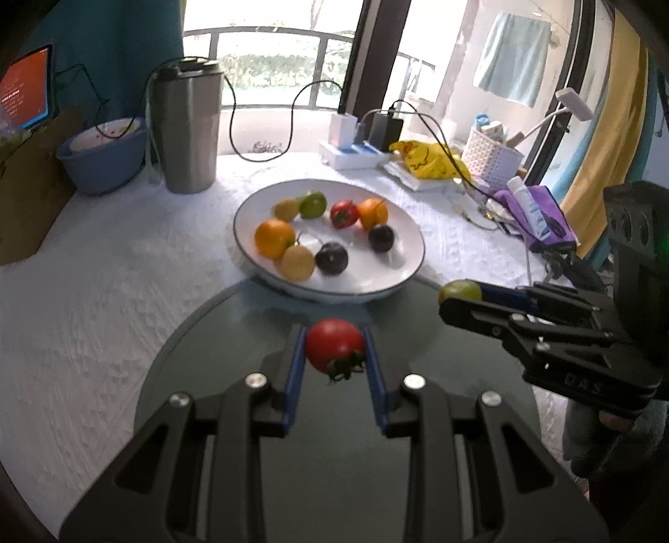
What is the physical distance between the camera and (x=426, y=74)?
1.649m

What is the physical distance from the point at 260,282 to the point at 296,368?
0.129 metres

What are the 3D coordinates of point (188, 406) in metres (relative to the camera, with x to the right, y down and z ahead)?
(-0.044, 0.042, 0.061)

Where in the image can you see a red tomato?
(333, 348)

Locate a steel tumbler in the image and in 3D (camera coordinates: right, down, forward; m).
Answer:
(190, 129), at (-0.159, -0.157, 0.224)

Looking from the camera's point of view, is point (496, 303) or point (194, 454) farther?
point (496, 303)

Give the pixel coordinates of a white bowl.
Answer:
[402,275]

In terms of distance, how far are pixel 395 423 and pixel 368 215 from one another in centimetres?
21.8

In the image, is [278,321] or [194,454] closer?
[194,454]

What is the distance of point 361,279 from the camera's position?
221mm

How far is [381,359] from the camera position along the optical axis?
9.2 cm

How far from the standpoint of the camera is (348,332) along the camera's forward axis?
113mm

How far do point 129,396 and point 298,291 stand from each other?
0.146 m

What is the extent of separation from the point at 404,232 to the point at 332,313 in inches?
4.78

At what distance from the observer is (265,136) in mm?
1592

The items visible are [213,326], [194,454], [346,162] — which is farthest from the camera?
[346,162]

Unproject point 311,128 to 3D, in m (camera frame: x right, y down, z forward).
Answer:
(-0.156, -1.055, 1.711)

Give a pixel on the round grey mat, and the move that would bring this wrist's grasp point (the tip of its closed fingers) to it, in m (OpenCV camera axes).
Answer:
(234,334), offset (-0.069, 0.012, 0.039)

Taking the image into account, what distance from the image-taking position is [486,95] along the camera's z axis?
1.369m

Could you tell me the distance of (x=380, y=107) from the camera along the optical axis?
1.449ft

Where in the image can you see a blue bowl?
(103,156)

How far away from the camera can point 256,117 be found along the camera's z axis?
150.1 cm
